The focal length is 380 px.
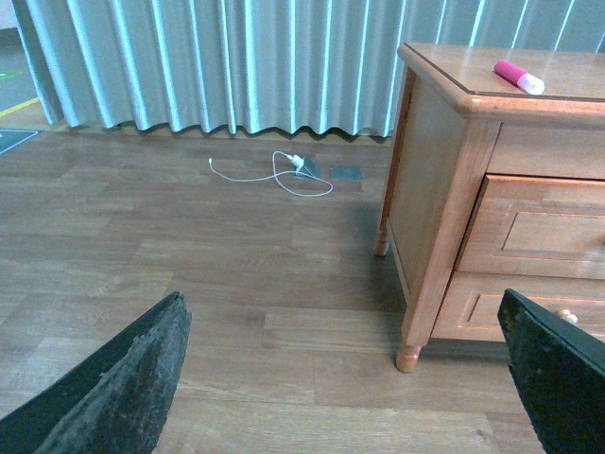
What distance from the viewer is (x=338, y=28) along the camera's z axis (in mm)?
1455

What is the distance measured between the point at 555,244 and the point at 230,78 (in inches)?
53.12

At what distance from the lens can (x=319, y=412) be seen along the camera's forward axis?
0.633 meters

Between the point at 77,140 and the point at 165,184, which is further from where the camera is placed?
the point at 77,140

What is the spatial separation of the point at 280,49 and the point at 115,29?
2.053ft

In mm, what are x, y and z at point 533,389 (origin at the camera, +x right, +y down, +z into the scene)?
(53, 36, 86)

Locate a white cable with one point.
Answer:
(284, 176)

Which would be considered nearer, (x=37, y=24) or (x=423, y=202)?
(x=423, y=202)

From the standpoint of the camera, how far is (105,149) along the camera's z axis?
1505 mm

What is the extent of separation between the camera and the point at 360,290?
0.892m

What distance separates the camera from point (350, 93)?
159.4cm

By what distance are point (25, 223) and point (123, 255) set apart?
0.351 metres

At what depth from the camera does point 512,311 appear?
93 mm

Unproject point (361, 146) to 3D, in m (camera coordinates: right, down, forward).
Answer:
(0.260, -0.378, 1.655)

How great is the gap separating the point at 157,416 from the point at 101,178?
4.608 ft

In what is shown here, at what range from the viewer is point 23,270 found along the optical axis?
90.9cm

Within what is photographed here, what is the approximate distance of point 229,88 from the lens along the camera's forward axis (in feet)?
5.034

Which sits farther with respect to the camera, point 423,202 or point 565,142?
point 423,202
